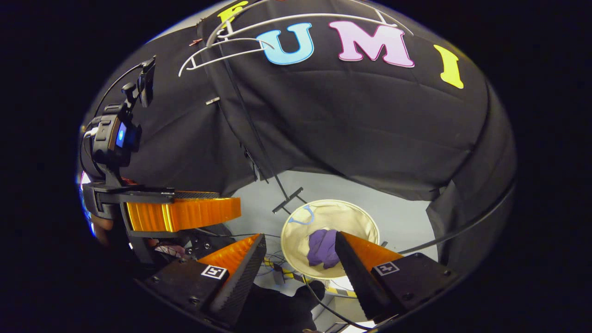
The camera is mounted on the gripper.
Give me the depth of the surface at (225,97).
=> 795 mm
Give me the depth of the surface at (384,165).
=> 840 mm
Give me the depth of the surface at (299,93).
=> 703 mm
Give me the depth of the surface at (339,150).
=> 920 mm
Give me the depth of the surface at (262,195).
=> 1264 mm
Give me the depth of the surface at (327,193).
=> 1120 mm
